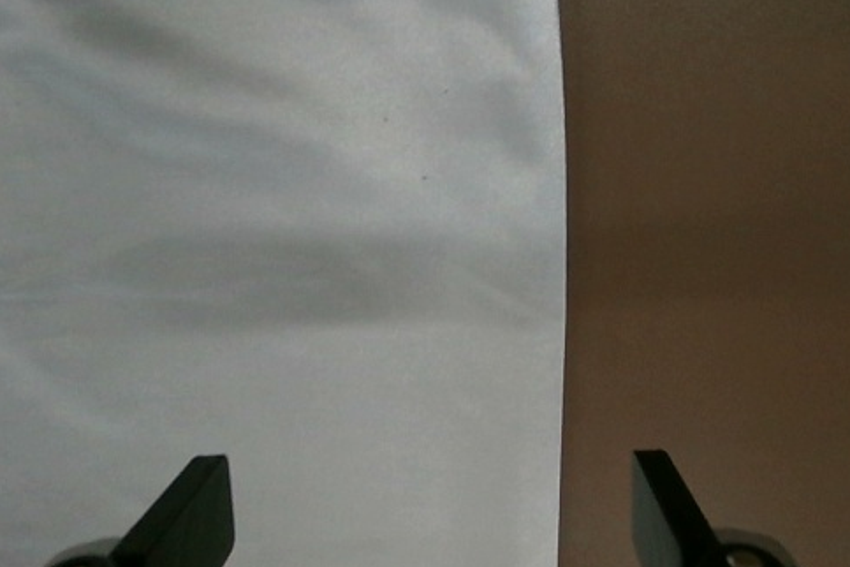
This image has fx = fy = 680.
How long is a straight line from the fingertips to the cloth at pixel (238,145)? Tell me briefly. Something like 5.1 inches.
